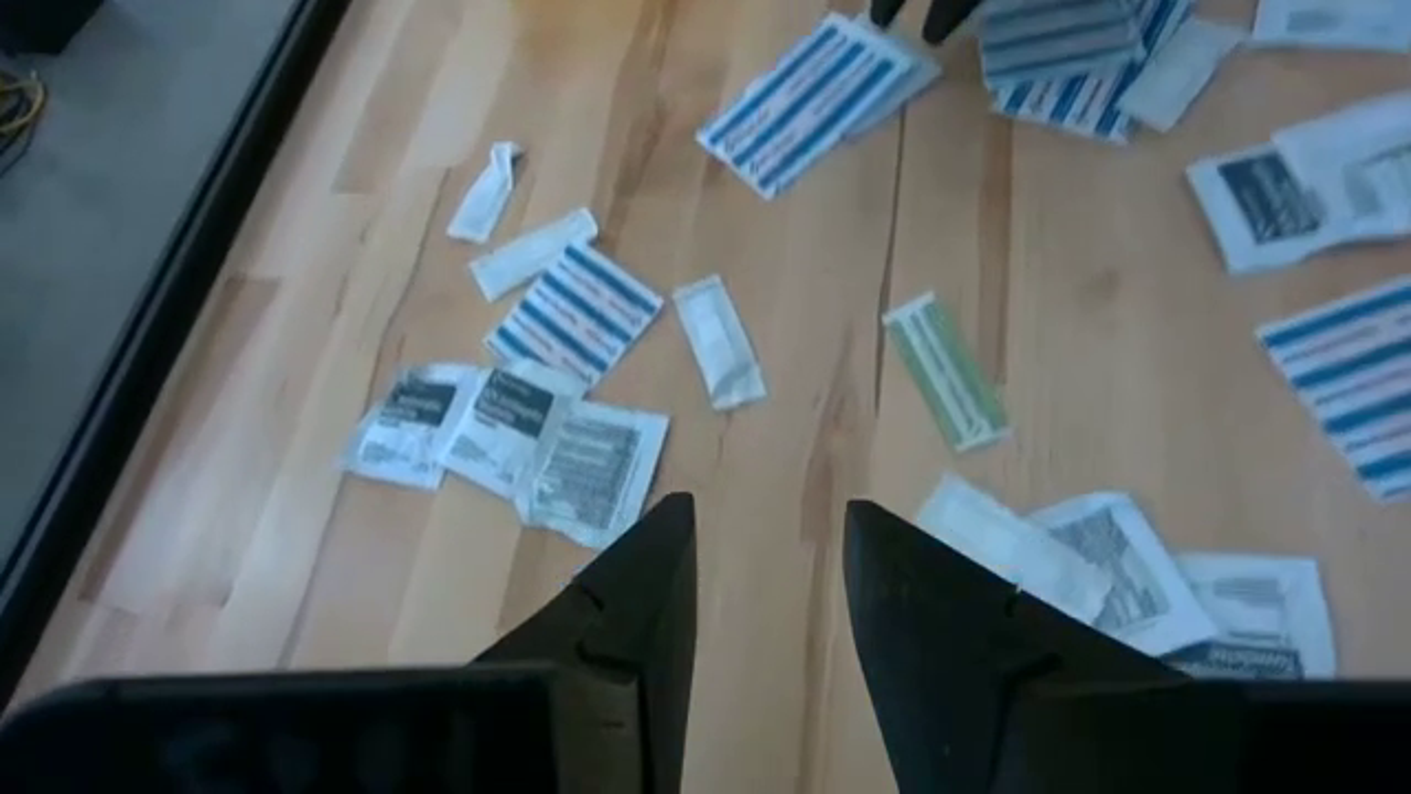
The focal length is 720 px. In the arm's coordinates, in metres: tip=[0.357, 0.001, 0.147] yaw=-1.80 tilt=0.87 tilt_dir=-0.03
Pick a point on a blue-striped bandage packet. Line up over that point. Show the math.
Blue-striped bandage packet: at (585, 309)
Spot straight below the gripper: (844, 665)
Offset right in the image: about -0.098 m
Offset up in the image: about 0.148 m
Image right, in the arm's axes = (cos(yaw), sin(yaw)) = (cos(-1.80), sin(-1.80)) = (-0.227, -0.974)
Image up, in the arm's axes = (-sin(yaw), cos(yaw)) = (0.974, -0.227)
Move = offset right * image right + offset up * image up = -0.098 * (-0.227, -0.974) + 0.148 * (0.974, -0.227) = (0.166, 0.062) m
New position = tip + move = (0.357, 0.001) + (0.166, 0.062) = (0.523, 0.063) m
Length of the move = sqrt(0.166^2 + 0.062^2) = 0.177 m
Lined up to begin with (within 0.02 m)? 0.177 >= 0.02, so no
